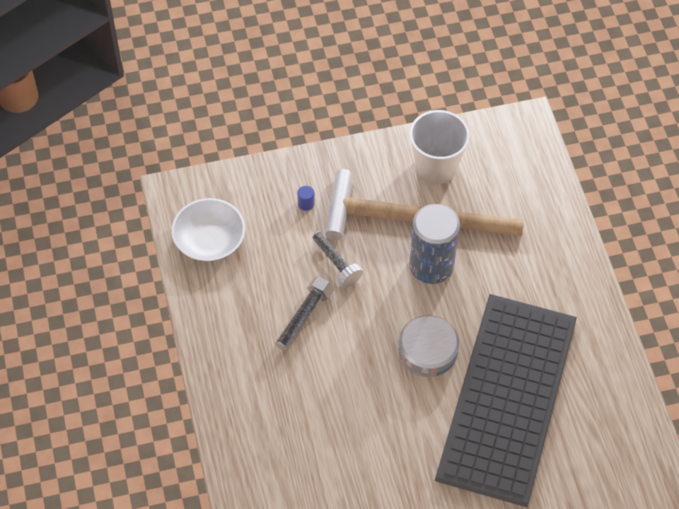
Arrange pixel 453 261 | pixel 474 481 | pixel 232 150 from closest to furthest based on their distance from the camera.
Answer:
pixel 474 481
pixel 453 261
pixel 232 150

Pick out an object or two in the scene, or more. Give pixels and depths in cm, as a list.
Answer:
- hammer [400, 212]: 230.5 cm
- cylinder [305, 198]: 230.5 cm

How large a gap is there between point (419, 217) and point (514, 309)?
196mm

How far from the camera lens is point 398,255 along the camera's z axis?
2.294 meters

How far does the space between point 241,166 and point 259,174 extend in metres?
0.031

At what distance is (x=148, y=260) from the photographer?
334.5 centimetres

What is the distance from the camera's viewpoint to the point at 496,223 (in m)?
2.295

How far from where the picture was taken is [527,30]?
12.068 feet

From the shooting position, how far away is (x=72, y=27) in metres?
3.390

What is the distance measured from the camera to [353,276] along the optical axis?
2.249 meters

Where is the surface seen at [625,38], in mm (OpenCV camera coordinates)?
(677, -511, 3667)

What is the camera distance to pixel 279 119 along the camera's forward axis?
11.610 feet

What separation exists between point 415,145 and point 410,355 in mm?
325

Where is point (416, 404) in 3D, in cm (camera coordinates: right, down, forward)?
(10.8, 20.9, 217.0)

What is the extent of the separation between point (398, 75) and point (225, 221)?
1.378m

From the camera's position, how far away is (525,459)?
2.109 metres

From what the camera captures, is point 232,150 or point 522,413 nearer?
point 522,413
